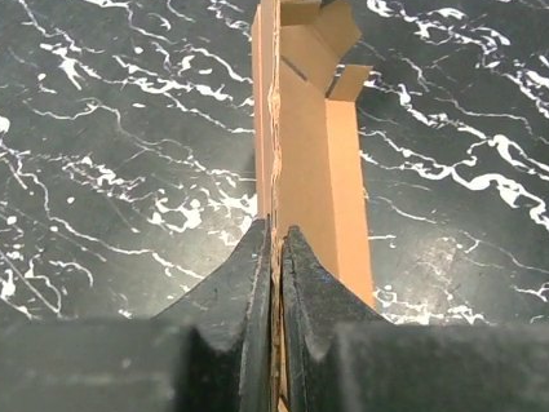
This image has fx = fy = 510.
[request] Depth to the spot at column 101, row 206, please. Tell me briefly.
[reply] Roughly 42.6 cm from the viewpoint.
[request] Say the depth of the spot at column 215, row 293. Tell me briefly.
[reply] Estimated at 9.3 cm.
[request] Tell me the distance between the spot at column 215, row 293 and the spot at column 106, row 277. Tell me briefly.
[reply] Best guess: 34.1 cm.
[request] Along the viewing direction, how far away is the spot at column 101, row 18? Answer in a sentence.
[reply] I'd say 48.1 cm.
